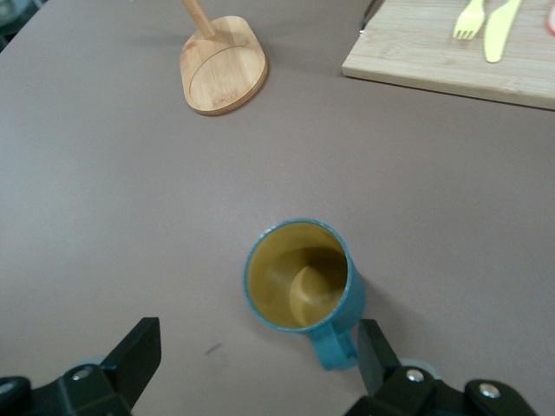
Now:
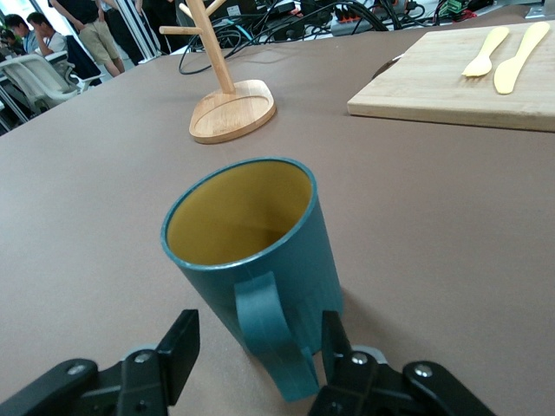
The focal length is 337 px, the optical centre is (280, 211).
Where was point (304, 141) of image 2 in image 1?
[306, 114]
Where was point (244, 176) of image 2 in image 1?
[286, 231]
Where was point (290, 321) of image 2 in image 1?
[337, 330]
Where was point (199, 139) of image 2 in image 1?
[200, 112]
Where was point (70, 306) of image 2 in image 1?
[153, 300]
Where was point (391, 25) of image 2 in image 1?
out of view
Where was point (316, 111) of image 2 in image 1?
[311, 68]
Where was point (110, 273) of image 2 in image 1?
[173, 269]
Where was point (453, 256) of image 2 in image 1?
[442, 246]
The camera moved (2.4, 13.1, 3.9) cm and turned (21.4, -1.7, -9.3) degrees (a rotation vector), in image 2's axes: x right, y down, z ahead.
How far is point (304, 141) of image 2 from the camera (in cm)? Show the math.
Same point in image 1: (306, 114)
Lens distortion: small
With the camera's turn undone = (306, 114) rotated by (-21.4, 1.7, 9.3) degrees = (320, 248)
Disparity in y = 248 - 141 = 107 px
Pixels from centre = 248 - 211 = 37 px
Depth = (focal length × move down - pixels from centre × move ahead) / disparity = (337 × 13.1 - 37 × 3.9) / 107 = (4414.7 - 144.3) / 107 = 4270.4 / 107 = 39.9 cm
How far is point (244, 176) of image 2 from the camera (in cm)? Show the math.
Same point in image 1: (286, 231)
Lens distortion: small
With the camera's turn undone = (286, 231) rotated by (-21.4, 1.7, 9.3) degrees = (283, 368)
Disparity in y = 368 - 176 = 192 px
Pixels from centre = 368 - 211 = 157 px
Depth = (focal length × move down - pixels from centre × move ahead) / disparity = (337 × 13.1 - 157 × 3.9) / 192 = (4414.7 - 612.3) / 192 = 3802.4 / 192 = 19.8 cm
